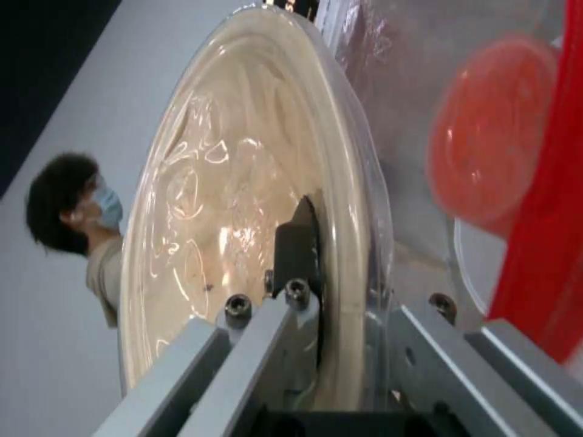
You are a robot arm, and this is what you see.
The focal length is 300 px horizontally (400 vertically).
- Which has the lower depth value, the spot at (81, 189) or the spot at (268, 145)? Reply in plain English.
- The closer one is the spot at (268, 145).
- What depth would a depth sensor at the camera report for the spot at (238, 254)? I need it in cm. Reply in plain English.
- It's 19.7 cm away.
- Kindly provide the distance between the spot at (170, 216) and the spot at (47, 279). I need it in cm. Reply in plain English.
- Approximately 337.1 cm.
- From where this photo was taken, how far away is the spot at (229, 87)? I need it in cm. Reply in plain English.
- 19.1 cm from the camera.
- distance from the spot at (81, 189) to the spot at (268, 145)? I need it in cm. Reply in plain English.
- ~103.1 cm
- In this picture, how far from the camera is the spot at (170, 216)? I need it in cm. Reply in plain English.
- About 21.6 cm.
